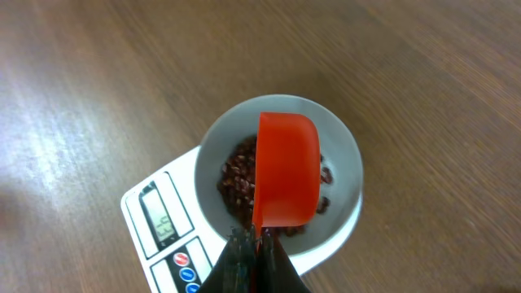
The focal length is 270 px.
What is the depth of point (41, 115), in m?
0.347
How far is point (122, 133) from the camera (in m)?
0.319
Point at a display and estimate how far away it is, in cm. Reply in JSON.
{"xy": [164, 227], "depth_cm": 25.2}
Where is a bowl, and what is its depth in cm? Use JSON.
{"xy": [236, 125], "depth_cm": 21.8}
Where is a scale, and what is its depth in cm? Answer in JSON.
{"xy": [177, 242], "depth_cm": 24.4}
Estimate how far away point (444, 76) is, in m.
0.290
